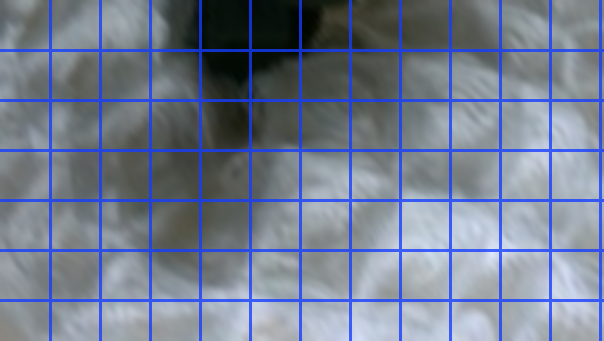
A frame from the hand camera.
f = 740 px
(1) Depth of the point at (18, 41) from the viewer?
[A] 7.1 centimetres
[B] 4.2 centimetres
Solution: A
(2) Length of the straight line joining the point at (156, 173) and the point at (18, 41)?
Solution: 2.0 centimetres.
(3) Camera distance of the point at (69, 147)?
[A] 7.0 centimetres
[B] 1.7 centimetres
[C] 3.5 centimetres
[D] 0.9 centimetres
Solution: A
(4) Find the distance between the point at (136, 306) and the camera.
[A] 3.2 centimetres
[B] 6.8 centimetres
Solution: B
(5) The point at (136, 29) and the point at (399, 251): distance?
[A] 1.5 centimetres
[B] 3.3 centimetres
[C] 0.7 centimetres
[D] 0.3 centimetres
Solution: B
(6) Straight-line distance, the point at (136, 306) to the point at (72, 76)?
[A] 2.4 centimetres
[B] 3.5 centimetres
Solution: A
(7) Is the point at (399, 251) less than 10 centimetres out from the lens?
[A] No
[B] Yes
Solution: B
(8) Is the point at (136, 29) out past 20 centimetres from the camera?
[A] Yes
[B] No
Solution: B
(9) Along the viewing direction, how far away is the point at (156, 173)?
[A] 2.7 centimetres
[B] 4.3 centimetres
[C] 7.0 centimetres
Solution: C
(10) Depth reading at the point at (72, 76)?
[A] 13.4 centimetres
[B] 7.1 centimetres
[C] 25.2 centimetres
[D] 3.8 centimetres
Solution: B
